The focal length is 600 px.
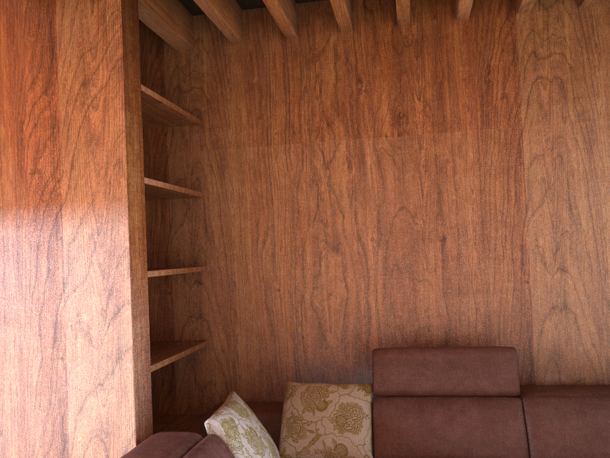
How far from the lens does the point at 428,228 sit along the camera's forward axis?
9.49 ft

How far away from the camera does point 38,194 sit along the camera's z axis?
2338 mm

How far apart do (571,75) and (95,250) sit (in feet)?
7.37

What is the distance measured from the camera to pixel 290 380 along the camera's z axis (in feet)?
9.81

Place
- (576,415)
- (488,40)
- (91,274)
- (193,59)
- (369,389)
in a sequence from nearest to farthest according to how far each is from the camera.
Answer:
(91,274)
(576,415)
(369,389)
(488,40)
(193,59)

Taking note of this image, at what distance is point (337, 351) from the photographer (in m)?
2.95

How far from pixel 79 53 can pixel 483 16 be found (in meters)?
1.84

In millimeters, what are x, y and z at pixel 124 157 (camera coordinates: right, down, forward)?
(-686, -271, 2279)

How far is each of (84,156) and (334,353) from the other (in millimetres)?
1481

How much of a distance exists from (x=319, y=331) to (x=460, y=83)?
1.38 m

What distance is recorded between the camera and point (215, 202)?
3088mm

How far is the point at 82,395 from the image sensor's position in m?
2.28

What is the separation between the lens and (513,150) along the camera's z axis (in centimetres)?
283

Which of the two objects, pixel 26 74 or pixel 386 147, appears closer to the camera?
pixel 26 74

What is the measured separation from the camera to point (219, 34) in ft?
10.2

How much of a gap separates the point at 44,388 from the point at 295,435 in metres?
1.04

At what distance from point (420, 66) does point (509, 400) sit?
5.23ft

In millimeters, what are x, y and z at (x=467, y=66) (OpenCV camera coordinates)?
(778, -777, 2886)

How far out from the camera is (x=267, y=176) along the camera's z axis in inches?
120

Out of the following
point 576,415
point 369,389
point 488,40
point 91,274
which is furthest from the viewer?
point 488,40

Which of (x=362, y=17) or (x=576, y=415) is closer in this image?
(x=576, y=415)

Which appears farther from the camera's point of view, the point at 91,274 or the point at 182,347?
the point at 182,347

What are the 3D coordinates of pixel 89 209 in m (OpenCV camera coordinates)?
(-0.83, -0.08, 2.30)
